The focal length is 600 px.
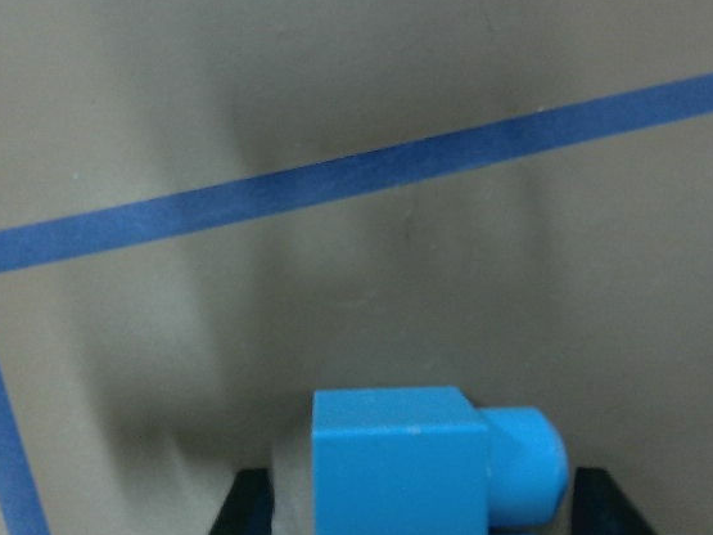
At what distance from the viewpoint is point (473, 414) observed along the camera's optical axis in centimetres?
13.0

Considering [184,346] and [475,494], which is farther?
[184,346]

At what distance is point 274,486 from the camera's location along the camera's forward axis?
0.152 m

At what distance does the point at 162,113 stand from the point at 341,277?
58 millimetres

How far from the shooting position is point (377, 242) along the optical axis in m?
0.148

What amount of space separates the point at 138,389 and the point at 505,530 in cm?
9.6

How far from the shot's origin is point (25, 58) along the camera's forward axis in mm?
142

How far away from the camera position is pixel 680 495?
15.8 cm

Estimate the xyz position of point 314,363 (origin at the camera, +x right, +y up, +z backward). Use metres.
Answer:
(-0.011, -0.024, -0.150)

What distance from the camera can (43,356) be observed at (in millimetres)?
147

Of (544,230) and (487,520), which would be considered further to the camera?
(544,230)

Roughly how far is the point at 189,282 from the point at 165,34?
0.059 meters

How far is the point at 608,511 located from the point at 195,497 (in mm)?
98

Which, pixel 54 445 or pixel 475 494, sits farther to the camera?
pixel 54 445

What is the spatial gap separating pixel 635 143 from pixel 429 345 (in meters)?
0.073

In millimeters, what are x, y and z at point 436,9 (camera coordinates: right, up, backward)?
(19, 63, -145)

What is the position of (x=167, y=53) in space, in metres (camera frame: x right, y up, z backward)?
(-0.044, 0.050, -0.143)

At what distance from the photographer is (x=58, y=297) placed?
0.146 meters

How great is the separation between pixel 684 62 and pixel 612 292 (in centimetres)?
6.1

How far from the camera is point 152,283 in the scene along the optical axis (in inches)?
5.78

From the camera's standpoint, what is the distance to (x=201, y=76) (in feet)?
0.471
